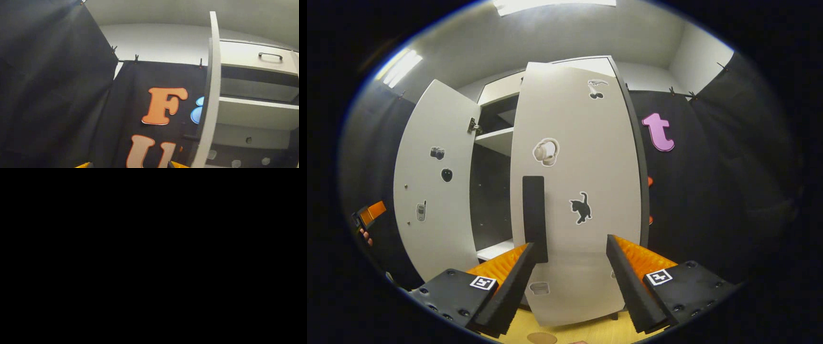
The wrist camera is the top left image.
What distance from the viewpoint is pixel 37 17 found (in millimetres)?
435

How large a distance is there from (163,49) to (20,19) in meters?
1.39

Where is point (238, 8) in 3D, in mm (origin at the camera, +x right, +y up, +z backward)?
(1136, 1067, -1374)

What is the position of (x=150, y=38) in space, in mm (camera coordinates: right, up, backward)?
(25, 631, -1749)

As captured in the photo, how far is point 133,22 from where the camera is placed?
81.86 inches

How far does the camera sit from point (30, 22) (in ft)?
1.33

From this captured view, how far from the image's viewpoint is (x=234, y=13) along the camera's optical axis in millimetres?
1468

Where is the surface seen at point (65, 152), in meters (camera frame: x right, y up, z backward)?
(-0.449, -0.422, -0.630)

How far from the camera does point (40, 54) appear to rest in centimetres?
49.0

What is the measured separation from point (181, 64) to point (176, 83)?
20.9cm

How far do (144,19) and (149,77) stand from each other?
1290 mm

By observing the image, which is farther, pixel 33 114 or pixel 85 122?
pixel 85 122

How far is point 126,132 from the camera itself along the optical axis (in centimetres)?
96.2

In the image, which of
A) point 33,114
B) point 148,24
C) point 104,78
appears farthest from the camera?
point 148,24

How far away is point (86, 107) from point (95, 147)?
316 millimetres

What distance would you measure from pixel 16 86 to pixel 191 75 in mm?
1105

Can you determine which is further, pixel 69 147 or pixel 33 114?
pixel 69 147

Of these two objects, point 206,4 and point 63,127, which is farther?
point 206,4

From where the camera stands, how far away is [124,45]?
1.76 metres

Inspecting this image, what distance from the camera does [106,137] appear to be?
915mm

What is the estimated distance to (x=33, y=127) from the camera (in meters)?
0.45

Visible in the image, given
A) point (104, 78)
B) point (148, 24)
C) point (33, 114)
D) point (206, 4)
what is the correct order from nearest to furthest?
1. point (33, 114)
2. point (104, 78)
3. point (206, 4)
4. point (148, 24)

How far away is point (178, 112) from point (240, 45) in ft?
2.07
